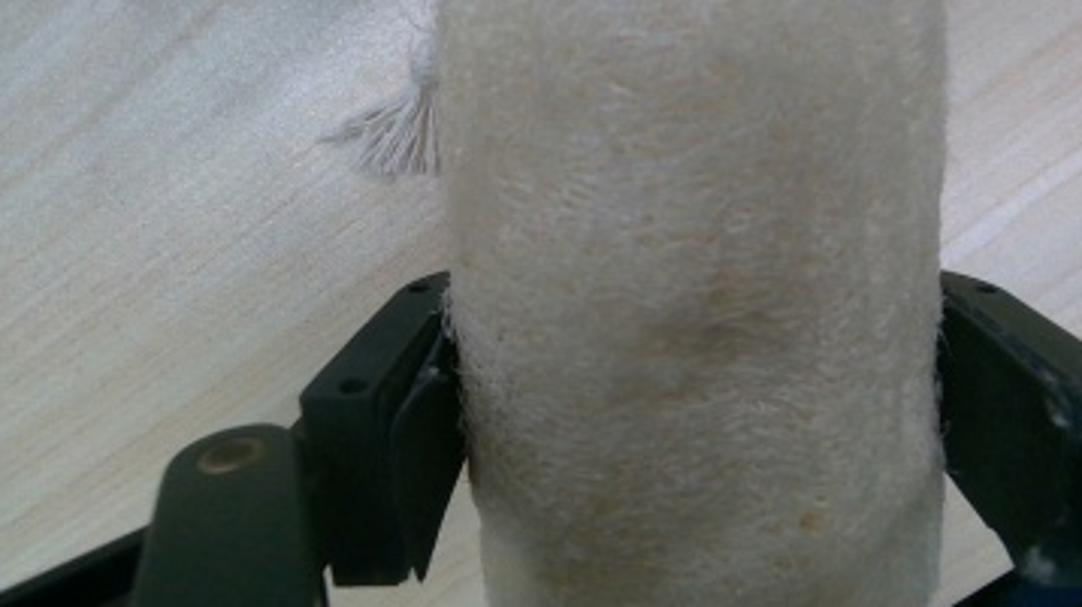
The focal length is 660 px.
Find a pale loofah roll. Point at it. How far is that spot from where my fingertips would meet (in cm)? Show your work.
Where the fingertips would meet: at (687, 312), depth ≈ 11.4 cm
Pale loofah roll: at (690, 86), depth ≈ 6.2 cm
Ahead = object depth - fingertip depth = 6.2 - 11.4 = -5.2 cm
Right of the fingertips ≈ -0.4 cm
Down from the fingertips ≈ -2.5 cm
Distance = √(ahead² + right² + down²) = √((-5.2)² + (-0.4)² + (-2.5)²) = 5.8 cm
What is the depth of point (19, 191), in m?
0.104
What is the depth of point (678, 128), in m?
0.063
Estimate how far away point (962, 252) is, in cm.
12.8
